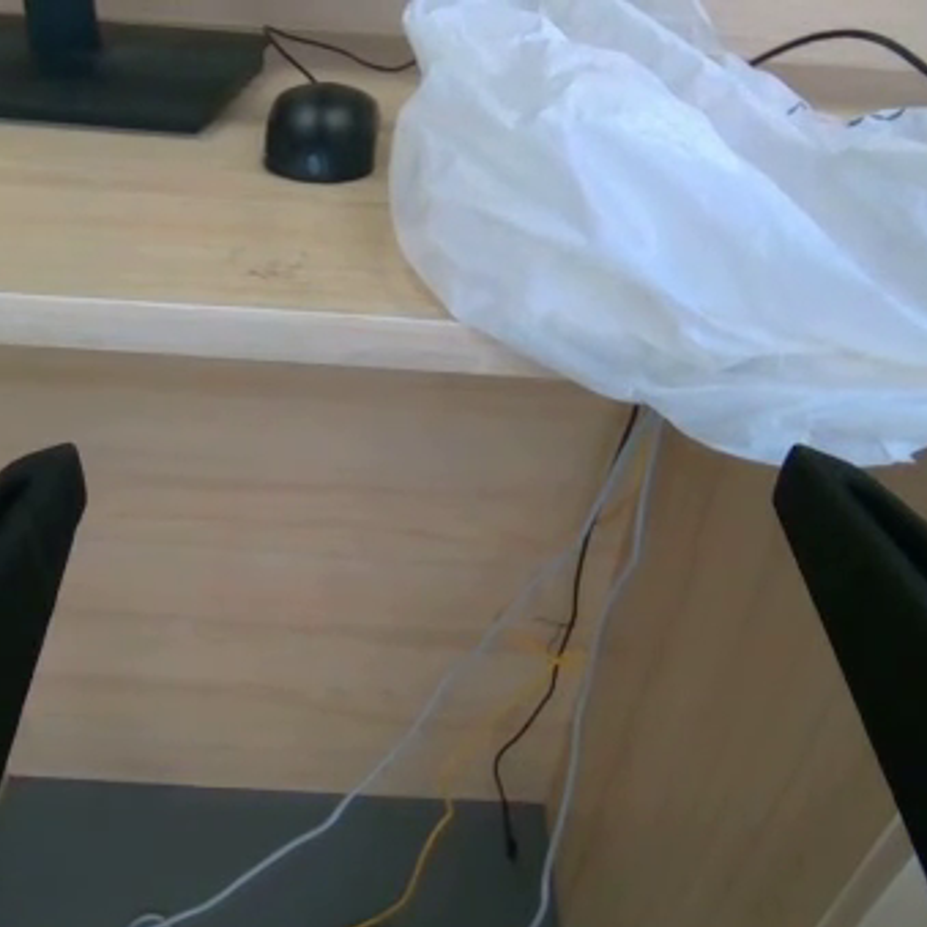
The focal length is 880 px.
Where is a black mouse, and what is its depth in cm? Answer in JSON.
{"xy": [315, 124], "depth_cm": 39.3}
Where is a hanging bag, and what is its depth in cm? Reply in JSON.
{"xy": [783, 222], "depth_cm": 22.1}
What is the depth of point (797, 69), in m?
0.576
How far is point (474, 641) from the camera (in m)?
0.987
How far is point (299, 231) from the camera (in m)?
0.350
